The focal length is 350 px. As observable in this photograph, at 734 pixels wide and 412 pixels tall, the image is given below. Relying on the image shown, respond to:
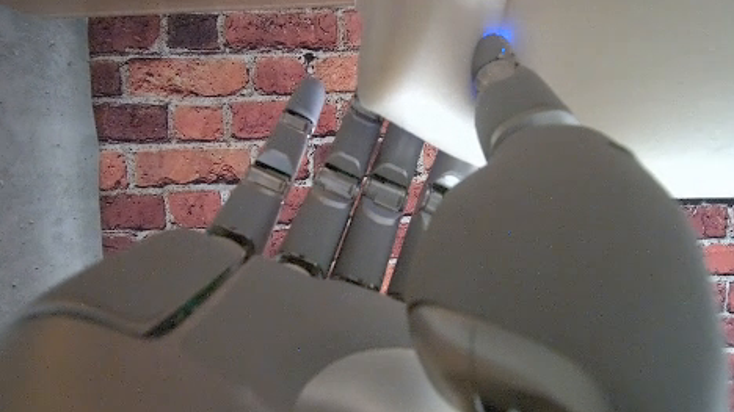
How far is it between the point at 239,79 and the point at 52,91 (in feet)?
1.080

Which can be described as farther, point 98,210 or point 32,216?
point 98,210

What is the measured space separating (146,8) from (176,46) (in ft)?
0.202

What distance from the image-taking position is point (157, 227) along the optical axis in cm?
62.1

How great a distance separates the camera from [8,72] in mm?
556

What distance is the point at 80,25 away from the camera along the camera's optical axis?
2.021ft

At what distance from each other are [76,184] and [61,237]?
0.095 m

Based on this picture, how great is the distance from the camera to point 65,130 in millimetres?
653

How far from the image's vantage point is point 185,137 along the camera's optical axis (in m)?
0.607

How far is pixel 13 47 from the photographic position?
0.564m

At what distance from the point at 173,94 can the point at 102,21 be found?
0.156 m

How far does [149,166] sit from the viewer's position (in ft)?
1.998

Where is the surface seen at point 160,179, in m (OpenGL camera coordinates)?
(-0.350, 0.043, -0.611)

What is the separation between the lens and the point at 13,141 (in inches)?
22.04

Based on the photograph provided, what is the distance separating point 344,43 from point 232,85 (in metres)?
0.202

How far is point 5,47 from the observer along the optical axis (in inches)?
21.66

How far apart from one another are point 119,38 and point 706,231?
1096 millimetres

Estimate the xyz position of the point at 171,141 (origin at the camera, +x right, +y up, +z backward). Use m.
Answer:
(-0.330, 0.102, -0.607)

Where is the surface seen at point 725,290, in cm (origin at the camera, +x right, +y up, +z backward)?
(69.5, -15.2, -64.6)
